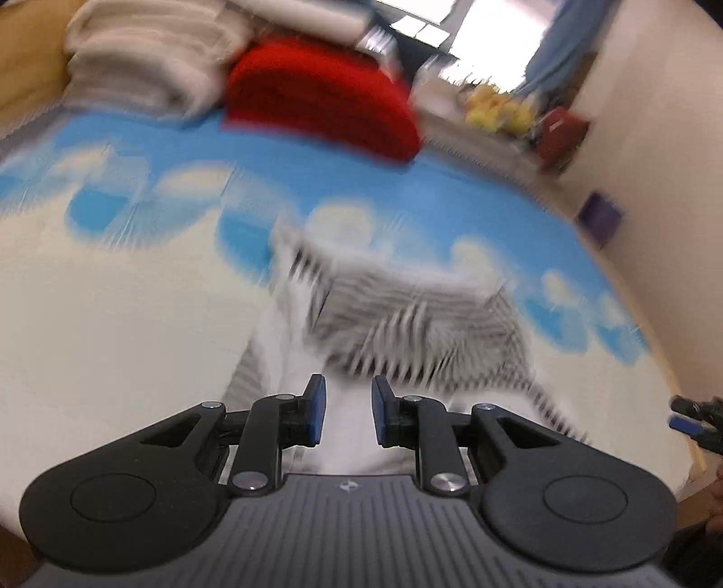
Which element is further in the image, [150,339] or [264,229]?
[264,229]

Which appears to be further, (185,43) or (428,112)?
(428,112)

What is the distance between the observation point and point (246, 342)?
380 mm

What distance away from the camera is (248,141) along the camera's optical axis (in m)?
0.752

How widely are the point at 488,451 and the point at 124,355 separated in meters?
0.372

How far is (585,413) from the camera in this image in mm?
489

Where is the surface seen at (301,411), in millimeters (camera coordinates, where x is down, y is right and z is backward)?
(34, -17, -101)

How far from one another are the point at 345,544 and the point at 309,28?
101.7 centimetres

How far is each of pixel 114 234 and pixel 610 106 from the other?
1986 mm

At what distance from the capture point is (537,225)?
106.3 centimetres

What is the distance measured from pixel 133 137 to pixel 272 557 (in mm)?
892

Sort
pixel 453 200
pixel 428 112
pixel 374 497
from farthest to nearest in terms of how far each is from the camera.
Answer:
pixel 428 112 → pixel 453 200 → pixel 374 497

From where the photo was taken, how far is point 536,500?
4.9cm

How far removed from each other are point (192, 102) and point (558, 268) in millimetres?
1116

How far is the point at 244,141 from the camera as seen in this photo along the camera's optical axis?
2.444 feet

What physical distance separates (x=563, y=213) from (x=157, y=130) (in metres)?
1.558

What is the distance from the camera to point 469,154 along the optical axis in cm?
137.6

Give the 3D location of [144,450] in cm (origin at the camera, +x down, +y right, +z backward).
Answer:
(3.4, -4.9, -6.1)

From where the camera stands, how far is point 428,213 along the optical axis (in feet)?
2.604

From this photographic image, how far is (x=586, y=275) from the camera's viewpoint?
0.944 m

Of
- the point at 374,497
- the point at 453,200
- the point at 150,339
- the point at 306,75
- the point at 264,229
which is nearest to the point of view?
the point at 374,497

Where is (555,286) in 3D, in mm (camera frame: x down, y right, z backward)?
(-42, 534, -782)
